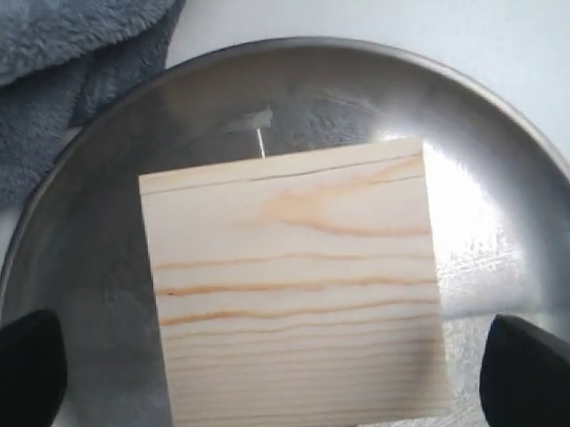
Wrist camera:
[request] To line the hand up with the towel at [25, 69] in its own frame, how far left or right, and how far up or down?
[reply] left: 7.5 cm / up: 6.4 cm
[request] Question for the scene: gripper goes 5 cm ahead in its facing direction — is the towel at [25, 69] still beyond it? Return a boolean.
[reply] true
